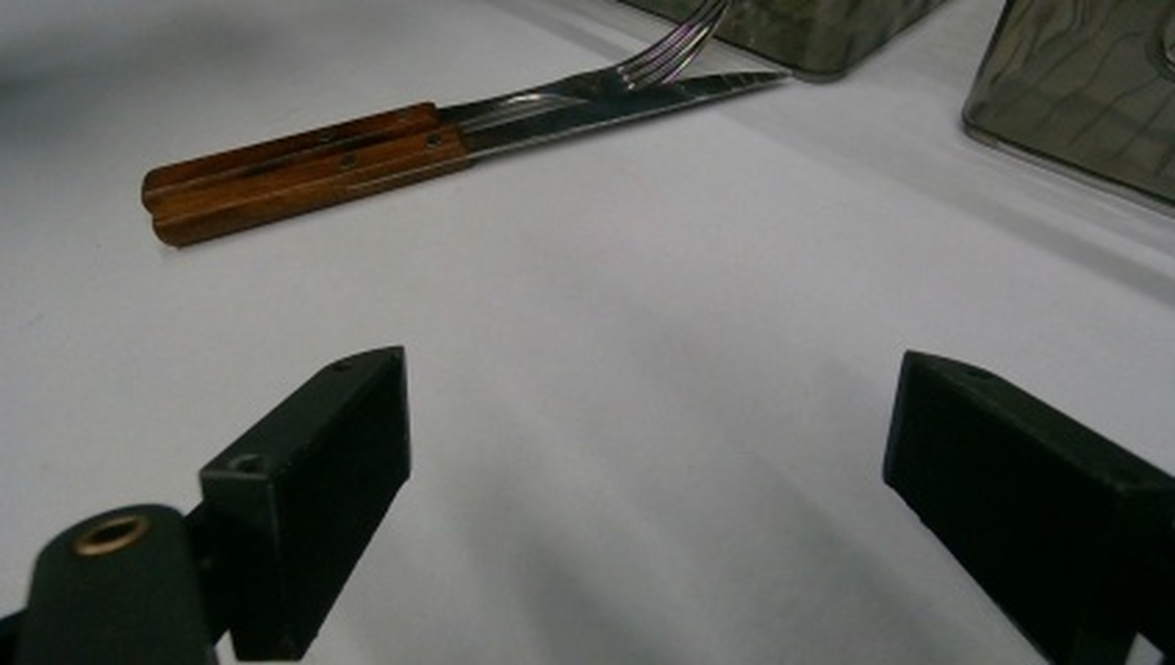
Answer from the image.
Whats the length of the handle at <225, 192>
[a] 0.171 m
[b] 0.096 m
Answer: b
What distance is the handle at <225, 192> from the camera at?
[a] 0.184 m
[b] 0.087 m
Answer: a
